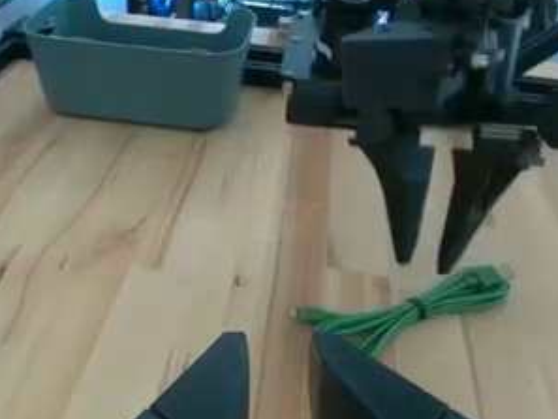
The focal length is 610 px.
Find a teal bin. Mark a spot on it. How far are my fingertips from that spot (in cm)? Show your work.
Where the fingertips would meet: pixel (282, 364), depth ≈ 11.0 cm
Teal bin: pixel (123, 72), depth ≈ 55.9 cm
Ahead = object depth − fingertip depth = 55.9 − 11.0 = 44.9 cm
Right of the fingertips ≈ -10.5 cm
Down from the fingertips ≈ -19.0 cm
Distance = √(ahead² + right² + down²) = √(44.9² + (-10.5)² + (-19.0)²) = 49.9 cm
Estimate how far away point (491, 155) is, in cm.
29.7
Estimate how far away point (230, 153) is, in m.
0.558
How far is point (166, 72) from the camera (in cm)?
55.4
